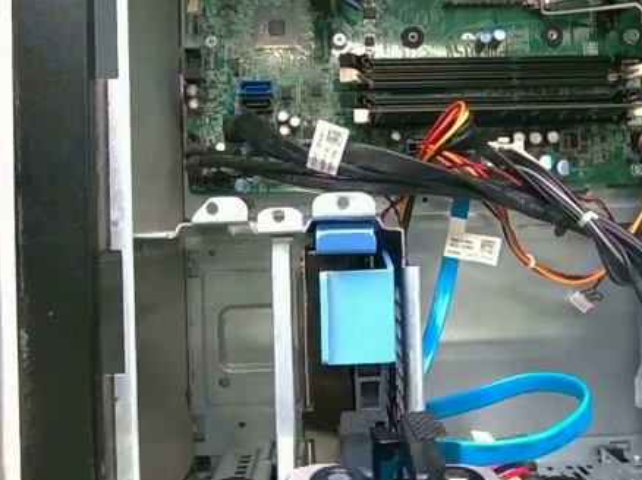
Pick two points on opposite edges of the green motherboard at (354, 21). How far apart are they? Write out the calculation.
Actual span ≈ 24.3 cm
Opposite edges: (183, 21), (641, 21)
Span in pixels = 641 − 183 = 458 px
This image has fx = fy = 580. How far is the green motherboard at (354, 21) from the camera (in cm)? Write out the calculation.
Distance from the camera = focal length × actual span ÷ span in pixels = 580 × 24.3 ÷ 458 = 30.8 cm
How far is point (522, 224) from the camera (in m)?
0.32
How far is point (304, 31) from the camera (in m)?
0.30
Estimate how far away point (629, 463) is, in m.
0.31
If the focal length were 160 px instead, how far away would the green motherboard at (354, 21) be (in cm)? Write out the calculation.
Distance from the camera = focal length × actual span ÷ span in pixels = 160 × 24.3 ÷ 458 = 8.5 cm
